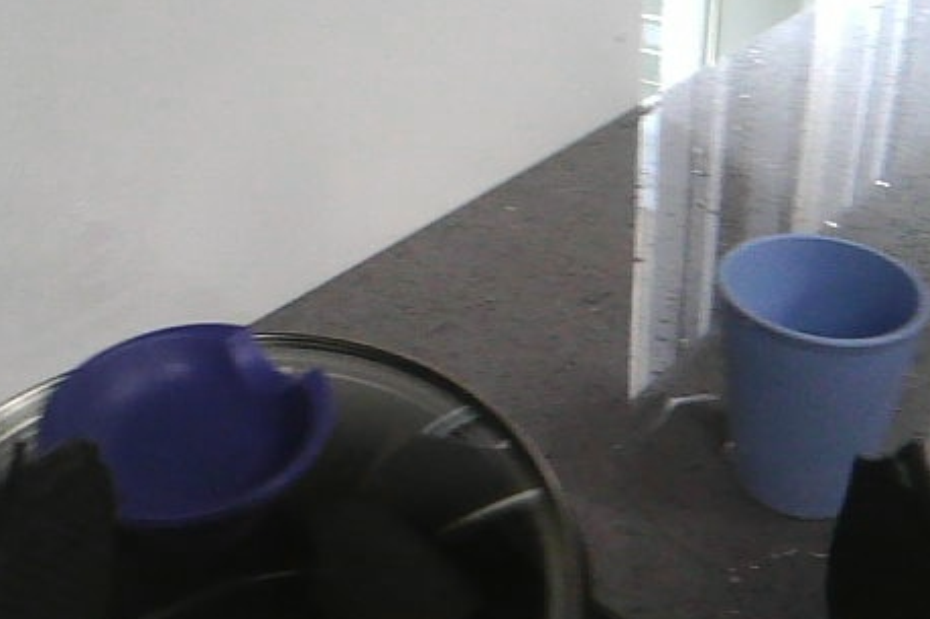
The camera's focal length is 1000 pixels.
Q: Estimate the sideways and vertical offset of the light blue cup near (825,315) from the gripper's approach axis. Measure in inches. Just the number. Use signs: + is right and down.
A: 6.2, 4.6
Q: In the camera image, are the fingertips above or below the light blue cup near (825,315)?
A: below
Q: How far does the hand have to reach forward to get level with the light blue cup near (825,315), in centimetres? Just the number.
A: 30.3
